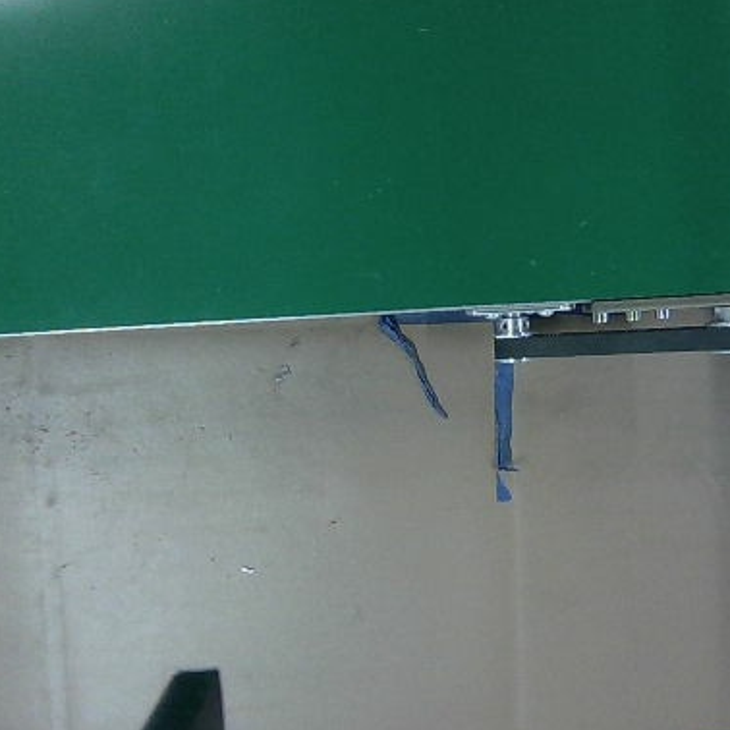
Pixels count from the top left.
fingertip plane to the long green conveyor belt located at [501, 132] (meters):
0.26
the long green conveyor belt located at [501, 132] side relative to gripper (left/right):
right
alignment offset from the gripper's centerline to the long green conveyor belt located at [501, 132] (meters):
right 0.02 and up 0.13
